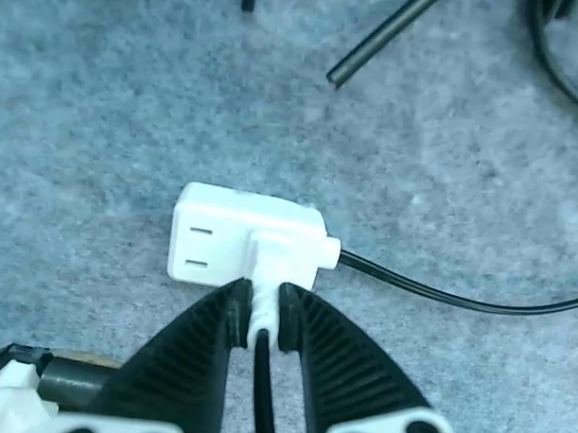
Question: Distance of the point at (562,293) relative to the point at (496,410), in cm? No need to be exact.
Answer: ~7 centimeters

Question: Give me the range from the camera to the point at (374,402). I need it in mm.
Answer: The depth is 86 millimeters.

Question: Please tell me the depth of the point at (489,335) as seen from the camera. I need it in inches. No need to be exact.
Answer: Depth: 6 inches.

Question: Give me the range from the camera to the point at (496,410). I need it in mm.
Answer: Estimated at 185 millimeters.

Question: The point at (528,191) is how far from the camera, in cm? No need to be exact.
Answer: 13 centimeters, roughly.

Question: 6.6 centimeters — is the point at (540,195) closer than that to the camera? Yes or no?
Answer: no

